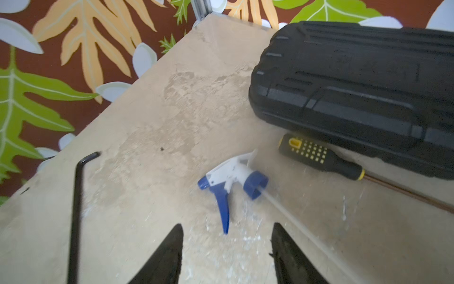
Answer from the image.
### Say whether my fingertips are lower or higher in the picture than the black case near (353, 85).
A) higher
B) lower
B

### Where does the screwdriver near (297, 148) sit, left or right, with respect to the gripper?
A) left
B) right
B

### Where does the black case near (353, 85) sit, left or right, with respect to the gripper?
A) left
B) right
B

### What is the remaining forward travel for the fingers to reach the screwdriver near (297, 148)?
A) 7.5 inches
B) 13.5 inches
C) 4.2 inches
C

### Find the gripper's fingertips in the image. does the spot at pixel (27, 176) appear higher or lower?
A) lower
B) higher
B

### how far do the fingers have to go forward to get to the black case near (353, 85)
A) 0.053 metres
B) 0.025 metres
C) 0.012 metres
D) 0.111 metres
D

